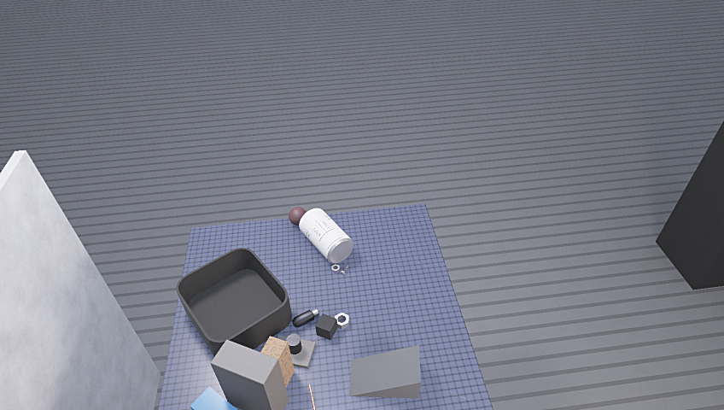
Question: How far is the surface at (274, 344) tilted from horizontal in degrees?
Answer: about 0°

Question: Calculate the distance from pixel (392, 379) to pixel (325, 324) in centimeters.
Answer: about 16.2 cm

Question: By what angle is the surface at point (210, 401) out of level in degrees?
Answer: about 0°

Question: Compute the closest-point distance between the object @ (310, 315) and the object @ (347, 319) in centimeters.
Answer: about 3.1 cm

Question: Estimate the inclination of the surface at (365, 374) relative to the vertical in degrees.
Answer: about 65°

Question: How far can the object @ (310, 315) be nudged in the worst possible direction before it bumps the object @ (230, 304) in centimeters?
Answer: about 0.6 cm

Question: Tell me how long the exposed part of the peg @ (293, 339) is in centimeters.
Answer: about 2.8 cm

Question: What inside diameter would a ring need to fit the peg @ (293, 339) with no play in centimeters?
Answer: about 2.5 cm

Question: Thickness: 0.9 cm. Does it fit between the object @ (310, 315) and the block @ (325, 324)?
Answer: yes

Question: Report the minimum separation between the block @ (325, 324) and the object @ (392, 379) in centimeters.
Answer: about 5.6 cm

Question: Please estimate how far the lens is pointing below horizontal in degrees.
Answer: about 43°

